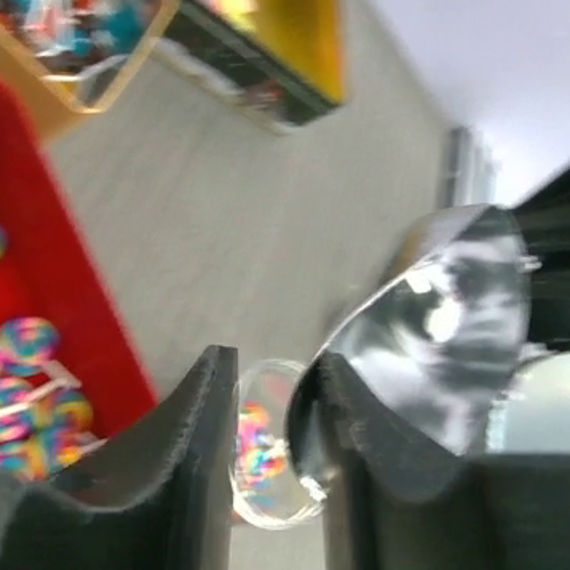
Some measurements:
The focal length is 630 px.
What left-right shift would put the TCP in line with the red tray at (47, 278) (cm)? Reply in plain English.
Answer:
10.0 cm left, more or less.
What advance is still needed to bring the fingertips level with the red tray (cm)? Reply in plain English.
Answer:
About 9.5 cm, forward only.
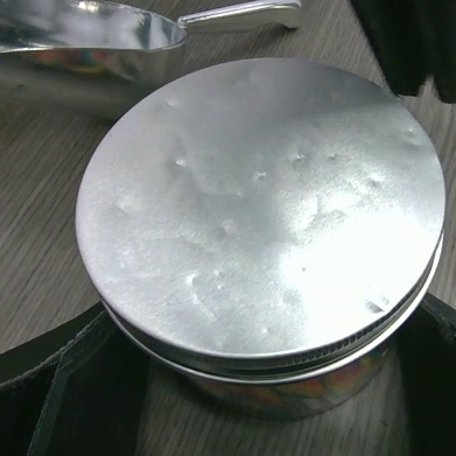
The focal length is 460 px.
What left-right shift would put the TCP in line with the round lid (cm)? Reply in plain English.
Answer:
0.3 cm left, more or less.
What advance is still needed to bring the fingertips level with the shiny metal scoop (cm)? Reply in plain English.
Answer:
About 6.7 cm, forward only.
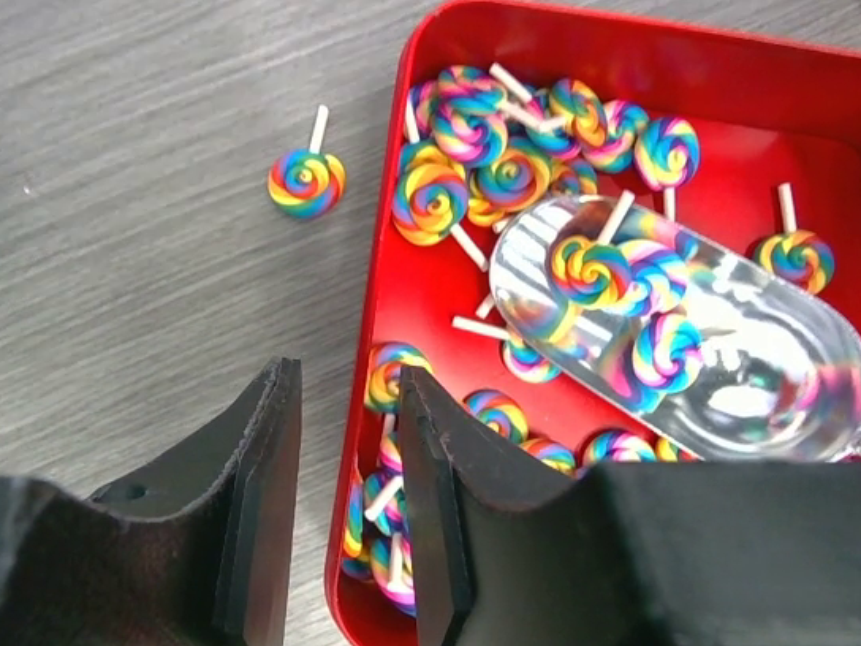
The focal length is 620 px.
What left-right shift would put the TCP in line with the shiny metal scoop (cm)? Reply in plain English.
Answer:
13.1 cm right, more or less.
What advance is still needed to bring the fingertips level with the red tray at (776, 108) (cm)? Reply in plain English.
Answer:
About 10.3 cm, forward only.
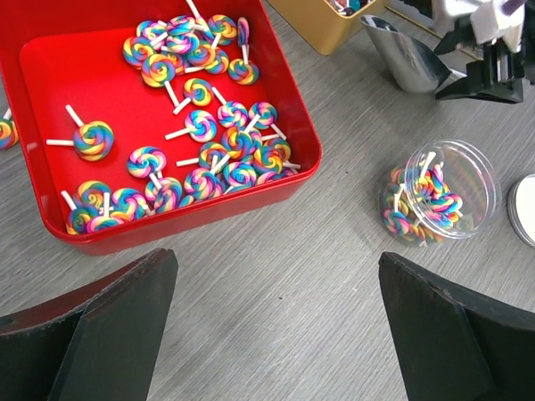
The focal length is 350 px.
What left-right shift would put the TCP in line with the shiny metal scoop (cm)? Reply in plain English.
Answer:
13.4 cm right, more or less.
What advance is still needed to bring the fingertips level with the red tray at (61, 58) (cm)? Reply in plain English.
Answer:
About 19.3 cm, forward only.
